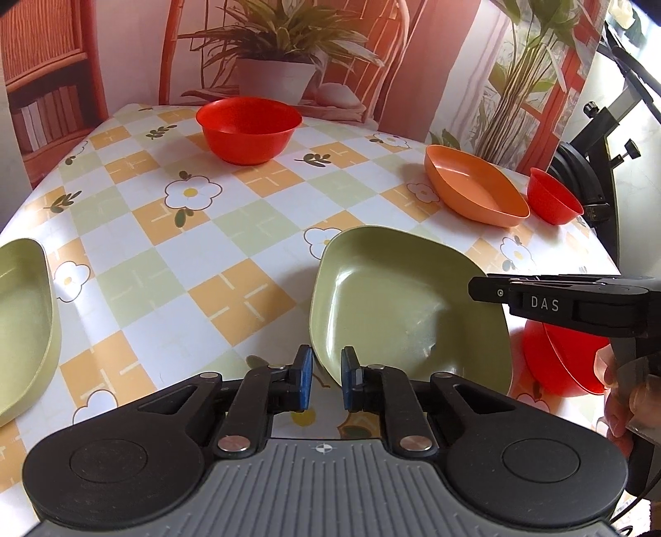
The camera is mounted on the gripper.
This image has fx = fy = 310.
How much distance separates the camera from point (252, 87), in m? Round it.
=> Close to 0.47 m.
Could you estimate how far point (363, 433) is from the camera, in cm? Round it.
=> About 17 cm.
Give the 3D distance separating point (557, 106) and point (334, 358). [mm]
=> That's roughly 820 mm.
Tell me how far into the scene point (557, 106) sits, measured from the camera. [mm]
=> Around 516 mm.
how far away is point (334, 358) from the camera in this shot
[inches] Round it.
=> Approximately 7 in.
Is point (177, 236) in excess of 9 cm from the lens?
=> Yes.
